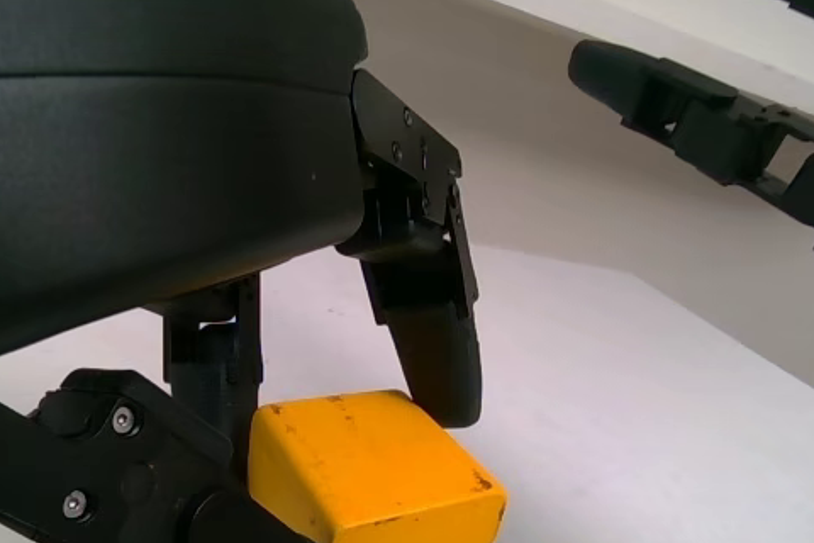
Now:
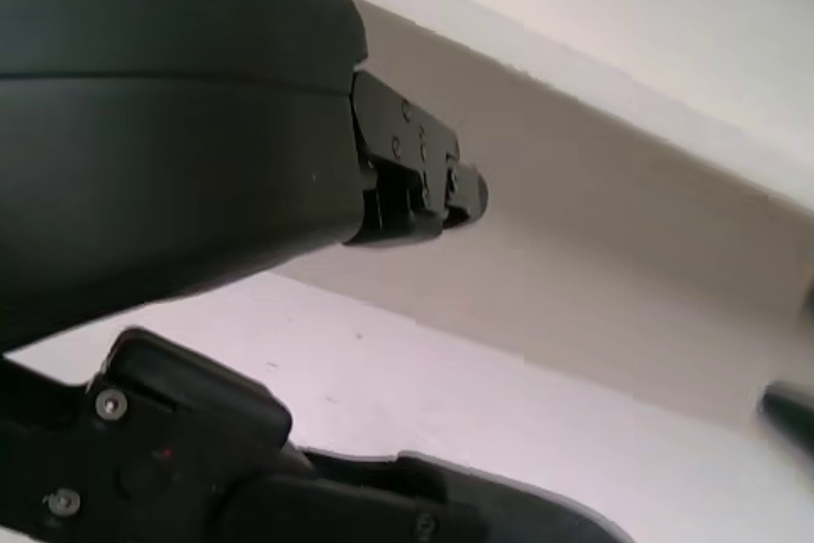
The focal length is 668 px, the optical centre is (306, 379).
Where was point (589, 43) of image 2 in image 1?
out of view
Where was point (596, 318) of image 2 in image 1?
[477, 133]
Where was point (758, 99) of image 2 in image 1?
out of view
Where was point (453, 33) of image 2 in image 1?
out of view
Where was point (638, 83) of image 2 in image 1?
out of view
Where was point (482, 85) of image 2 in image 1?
out of view
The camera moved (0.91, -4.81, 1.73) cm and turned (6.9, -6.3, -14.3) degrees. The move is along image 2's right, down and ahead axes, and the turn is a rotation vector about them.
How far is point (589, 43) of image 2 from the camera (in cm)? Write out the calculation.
Same point in image 1: out of view, so can't triangulate
Depth ≈ 54.2 cm
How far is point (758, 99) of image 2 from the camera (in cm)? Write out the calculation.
Same point in image 1: out of view, so can't triangulate
Depth ≈ 59.5 cm
